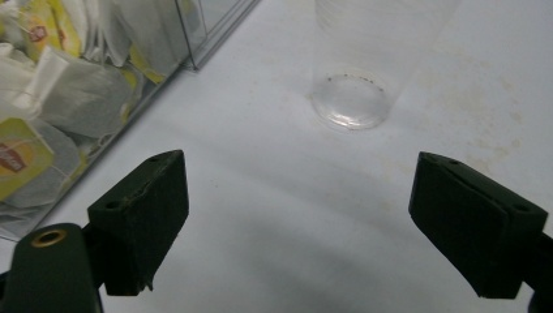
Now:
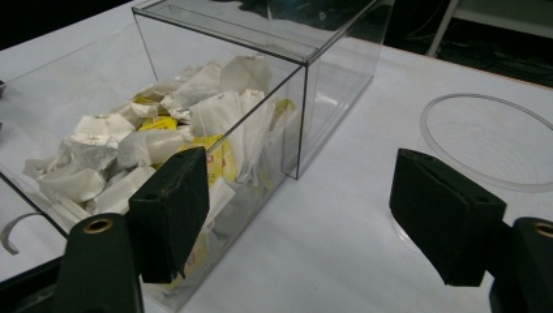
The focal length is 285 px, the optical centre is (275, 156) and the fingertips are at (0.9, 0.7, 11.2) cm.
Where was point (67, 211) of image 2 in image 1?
out of view
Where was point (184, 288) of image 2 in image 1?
[35, 209]
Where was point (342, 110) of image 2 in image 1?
out of view
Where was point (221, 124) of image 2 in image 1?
out of view
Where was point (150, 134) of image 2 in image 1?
out of view
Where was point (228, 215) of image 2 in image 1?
[81, 106]
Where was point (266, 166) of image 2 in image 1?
[138, 44]
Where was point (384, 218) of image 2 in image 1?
[303, 99]
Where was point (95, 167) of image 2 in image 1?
out of view
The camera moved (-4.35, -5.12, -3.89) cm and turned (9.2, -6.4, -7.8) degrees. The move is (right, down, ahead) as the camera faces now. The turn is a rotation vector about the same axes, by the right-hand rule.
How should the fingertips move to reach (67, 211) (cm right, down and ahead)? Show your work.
Same point in image 1: out of view, so can't triangulate
Estimated depth ≈ 15.9 cm
Right of the camera ≈ -11.8 cm
Down from the camera ≈ 3.2 cm
From the fingertips = (right, down, depth) − fingertips = (-11.8, 3.2, 15.9) − (0.9, 0.7, 11.2) = (-12.7, 2.5, 4.7) cm
Is that point where the fingertips would close? no
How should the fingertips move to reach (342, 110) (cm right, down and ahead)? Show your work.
Same point in image 1: out of view, so can't triangulate
Estimated depth ≈ 29.0 cm
Right of the camera = (x − centre x) × depth / focal length = (342 − 275) × 29.0 / 285 = 6.8 cm
Down from the camera = (y − centre y) × depth / focal length = (110 − 156) × 29.0 / 285 = -4.7 cm
From the fingertips = (right, down, depth) − fingertips = (6.8, -4.7, 29.0) − (0.9, 0.7, 11.2) = (5.9, -5.4, 17.8) cm
Is that point where the fingertips would close? no
